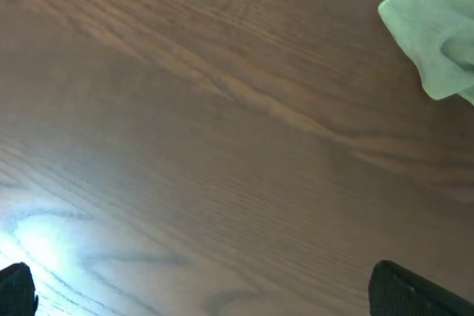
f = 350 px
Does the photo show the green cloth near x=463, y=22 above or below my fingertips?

above

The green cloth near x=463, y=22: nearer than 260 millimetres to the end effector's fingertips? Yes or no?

no

